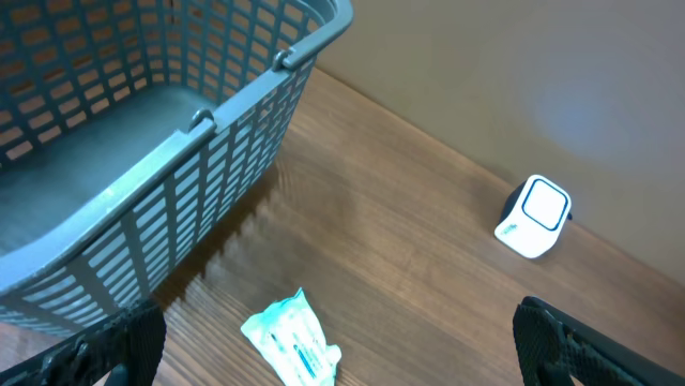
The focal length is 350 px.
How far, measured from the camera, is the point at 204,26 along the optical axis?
1.543 ft

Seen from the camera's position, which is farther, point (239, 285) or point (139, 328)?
point (239, 285)

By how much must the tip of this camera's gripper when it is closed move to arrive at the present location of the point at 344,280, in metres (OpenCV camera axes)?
(0.003, 0.089, 0.398)

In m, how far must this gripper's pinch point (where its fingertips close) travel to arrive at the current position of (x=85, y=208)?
0.144

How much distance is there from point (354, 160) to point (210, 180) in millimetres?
362

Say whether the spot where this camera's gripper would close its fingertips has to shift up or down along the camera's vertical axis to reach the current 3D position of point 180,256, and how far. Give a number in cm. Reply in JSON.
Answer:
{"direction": "down", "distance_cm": 3.6}

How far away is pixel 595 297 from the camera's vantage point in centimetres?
62.6

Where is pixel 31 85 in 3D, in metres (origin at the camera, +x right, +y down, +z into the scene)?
(-0.353, -0.123, 0.390)

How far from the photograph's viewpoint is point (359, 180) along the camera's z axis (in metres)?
0.612

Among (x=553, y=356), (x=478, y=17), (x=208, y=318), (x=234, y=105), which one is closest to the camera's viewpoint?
(x=553, y=356)

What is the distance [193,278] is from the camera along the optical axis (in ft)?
1.414

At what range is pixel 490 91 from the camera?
0.635 meters

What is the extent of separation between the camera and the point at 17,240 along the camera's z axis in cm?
38.4

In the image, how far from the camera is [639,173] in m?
0.611

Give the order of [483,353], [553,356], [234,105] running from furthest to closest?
1. [483,353]
2. [234,105]
3. [553,356]

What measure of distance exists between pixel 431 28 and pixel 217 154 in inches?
19.25

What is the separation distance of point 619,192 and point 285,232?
62.6cm

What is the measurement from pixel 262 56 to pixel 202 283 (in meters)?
0.318

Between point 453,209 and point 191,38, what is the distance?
20.21 inches

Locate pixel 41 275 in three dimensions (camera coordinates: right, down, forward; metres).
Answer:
(-0.131, 0.035, 0.149)

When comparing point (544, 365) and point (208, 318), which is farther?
point (208, 318)

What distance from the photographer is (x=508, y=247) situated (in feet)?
2.068

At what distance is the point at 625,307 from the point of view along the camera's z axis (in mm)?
635

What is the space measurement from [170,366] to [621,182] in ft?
2.552

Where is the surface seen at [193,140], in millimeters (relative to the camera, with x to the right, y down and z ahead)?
(-89, -31, 207)

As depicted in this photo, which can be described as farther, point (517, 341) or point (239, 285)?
point (239, 285)

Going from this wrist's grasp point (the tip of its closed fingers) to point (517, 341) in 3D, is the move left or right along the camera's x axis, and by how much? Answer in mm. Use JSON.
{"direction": "right", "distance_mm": 49}
